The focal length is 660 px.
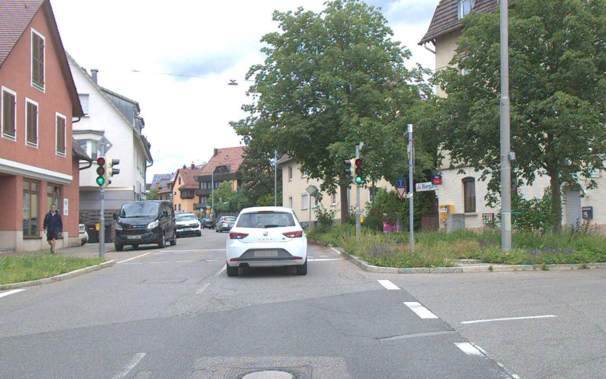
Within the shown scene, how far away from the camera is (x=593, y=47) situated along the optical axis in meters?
19.2

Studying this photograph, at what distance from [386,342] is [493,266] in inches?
331

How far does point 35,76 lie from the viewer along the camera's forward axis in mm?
25949

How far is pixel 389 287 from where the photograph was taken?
38.6 ft

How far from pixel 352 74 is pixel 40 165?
13067 millimetres

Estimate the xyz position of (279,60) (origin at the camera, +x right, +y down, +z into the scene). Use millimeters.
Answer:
(-986, -5302, 28836)

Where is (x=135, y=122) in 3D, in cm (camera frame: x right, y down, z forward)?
(-1184, -454, 4751)

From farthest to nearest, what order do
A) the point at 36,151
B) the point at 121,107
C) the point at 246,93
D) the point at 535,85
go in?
the point at 121,107 → the point at 246,93 → the point at 36,151 → the point at 535,85

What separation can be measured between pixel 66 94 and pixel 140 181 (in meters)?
20.3

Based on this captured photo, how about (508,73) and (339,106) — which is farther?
(339,106)

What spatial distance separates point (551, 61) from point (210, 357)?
52.7 ft

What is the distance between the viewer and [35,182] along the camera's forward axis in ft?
86.9

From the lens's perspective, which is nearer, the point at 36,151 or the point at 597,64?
the point at 597,64

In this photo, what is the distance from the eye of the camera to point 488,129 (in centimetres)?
1978

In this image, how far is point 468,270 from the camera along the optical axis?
14495mm

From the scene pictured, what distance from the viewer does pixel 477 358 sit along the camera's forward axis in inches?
254

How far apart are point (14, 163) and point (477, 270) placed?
56.0ft

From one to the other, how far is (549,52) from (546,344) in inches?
582

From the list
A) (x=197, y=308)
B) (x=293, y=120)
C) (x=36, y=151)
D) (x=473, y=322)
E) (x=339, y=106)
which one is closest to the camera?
(x=473, y=322)

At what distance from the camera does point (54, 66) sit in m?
28.0

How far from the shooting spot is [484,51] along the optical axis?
2000 centimetres

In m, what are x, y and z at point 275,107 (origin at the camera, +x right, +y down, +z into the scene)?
(-1.21, -3.48, 29.60)

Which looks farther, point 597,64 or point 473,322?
point 597,64
